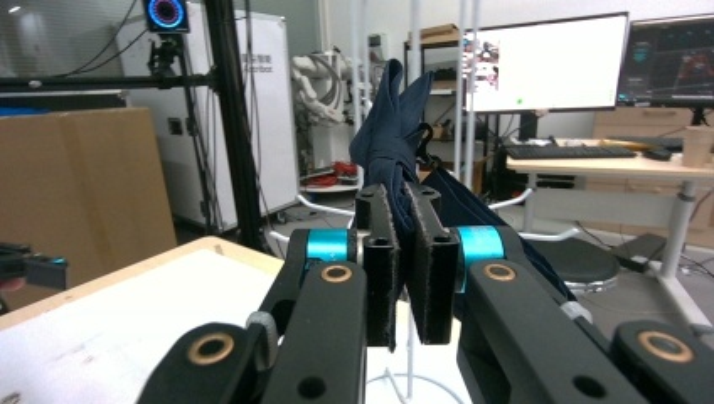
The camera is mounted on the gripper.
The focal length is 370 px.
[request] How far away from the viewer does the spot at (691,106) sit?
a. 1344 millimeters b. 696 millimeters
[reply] a
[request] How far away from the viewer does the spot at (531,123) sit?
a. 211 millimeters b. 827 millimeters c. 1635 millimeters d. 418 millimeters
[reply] c
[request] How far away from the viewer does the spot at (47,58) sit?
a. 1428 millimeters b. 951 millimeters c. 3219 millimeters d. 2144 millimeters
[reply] d
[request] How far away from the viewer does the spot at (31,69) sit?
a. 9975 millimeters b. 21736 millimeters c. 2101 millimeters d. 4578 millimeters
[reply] c
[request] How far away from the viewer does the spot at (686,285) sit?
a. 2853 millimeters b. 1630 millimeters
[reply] b
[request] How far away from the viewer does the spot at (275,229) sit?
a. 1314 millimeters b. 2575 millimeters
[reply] b
